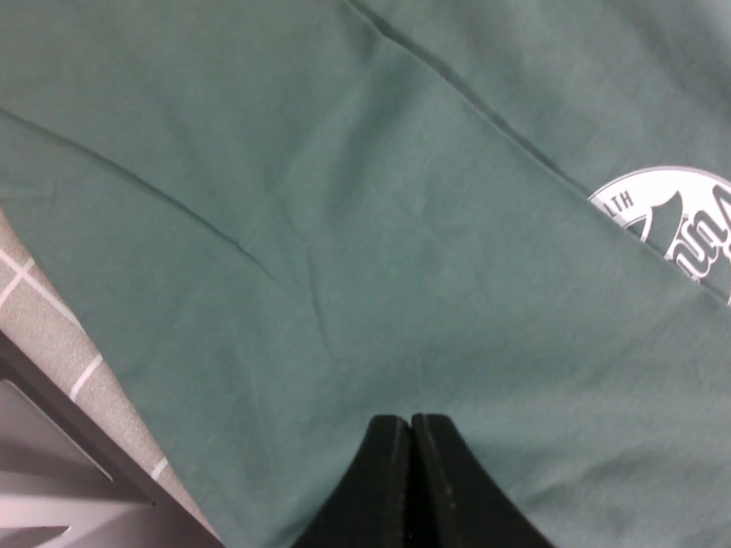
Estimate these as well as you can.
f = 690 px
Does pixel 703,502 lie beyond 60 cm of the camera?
No.
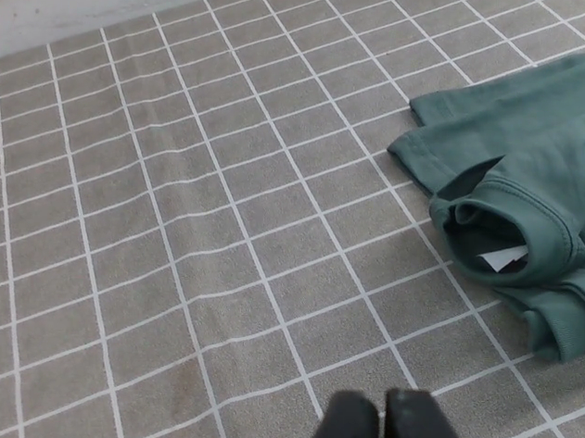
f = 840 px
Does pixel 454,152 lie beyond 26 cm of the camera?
Yes.
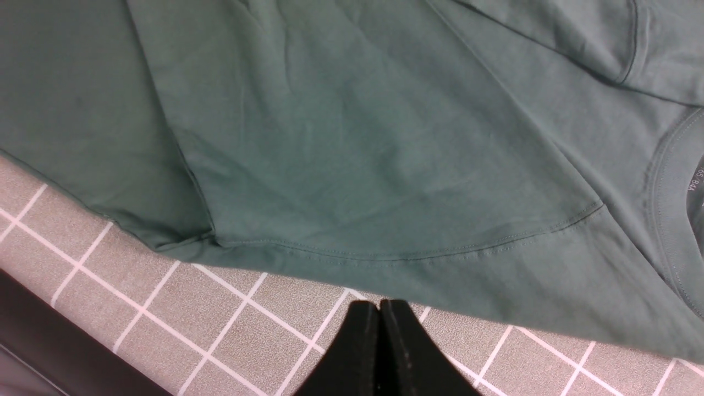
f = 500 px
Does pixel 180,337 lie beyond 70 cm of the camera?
No.
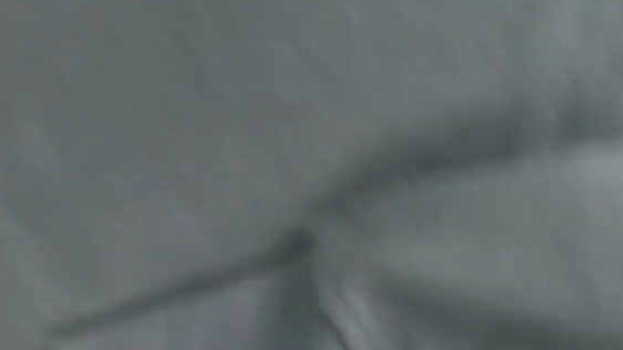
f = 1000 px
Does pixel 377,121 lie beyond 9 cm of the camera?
Yes.
